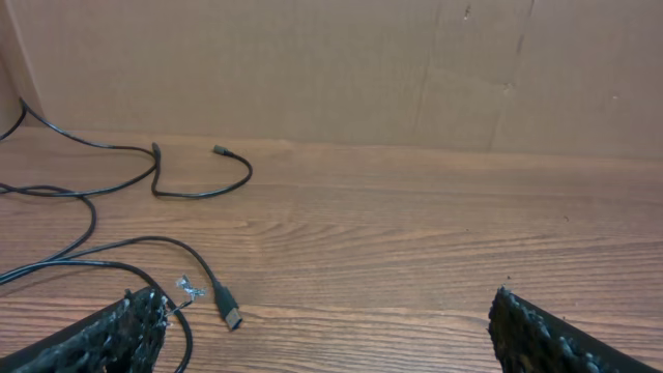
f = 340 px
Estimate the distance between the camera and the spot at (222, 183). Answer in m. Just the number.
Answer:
0.470
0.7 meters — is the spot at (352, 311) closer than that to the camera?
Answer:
yep
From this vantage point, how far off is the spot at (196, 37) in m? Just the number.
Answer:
0.534
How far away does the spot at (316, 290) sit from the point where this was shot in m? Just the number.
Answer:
0.317
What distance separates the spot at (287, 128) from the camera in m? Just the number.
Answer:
0.611
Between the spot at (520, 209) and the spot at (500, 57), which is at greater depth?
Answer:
spot at (500, 57)
